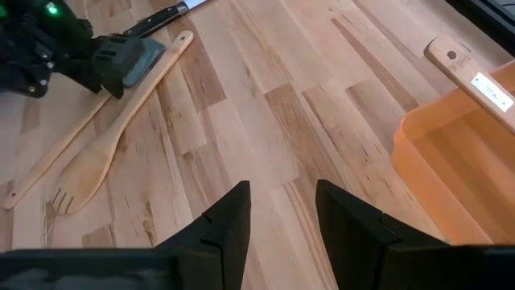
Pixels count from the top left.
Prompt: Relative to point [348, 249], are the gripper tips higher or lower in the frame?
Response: Higher.

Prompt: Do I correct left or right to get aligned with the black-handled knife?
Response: Left.

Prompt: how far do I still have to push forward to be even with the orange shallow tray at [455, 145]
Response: About 15.6 centimetres.

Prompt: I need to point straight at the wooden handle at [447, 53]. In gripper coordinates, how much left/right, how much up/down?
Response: Right 14.4 centimetres; up 5.1 centimetres.

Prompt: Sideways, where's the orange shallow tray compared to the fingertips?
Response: Right 18.9 centimetres.

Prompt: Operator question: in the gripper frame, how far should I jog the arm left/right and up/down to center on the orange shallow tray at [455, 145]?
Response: Right 18.9 centimetres; down 4.0 centimetres.

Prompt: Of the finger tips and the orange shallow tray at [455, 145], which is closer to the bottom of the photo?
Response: The finger tips.

